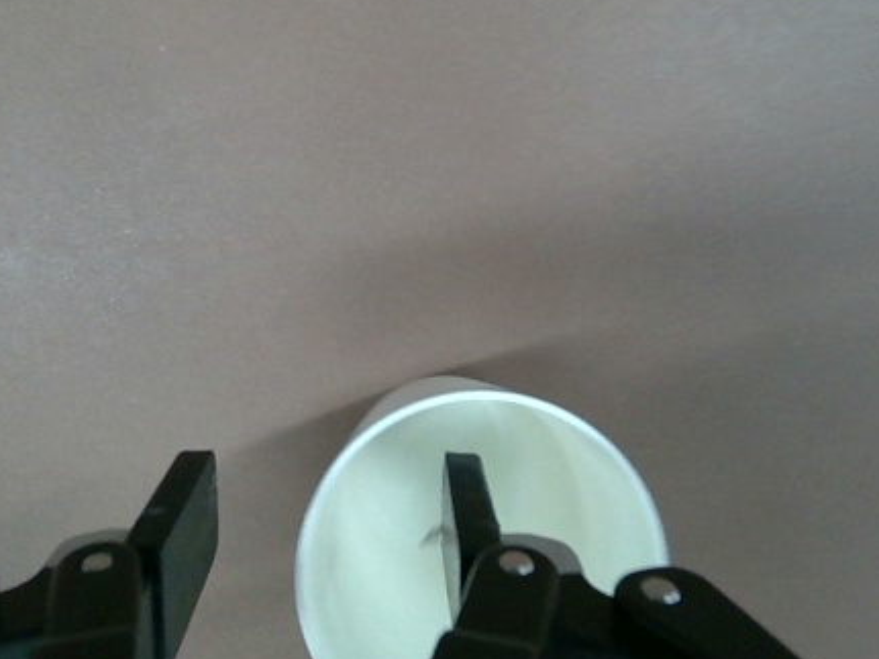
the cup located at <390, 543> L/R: right
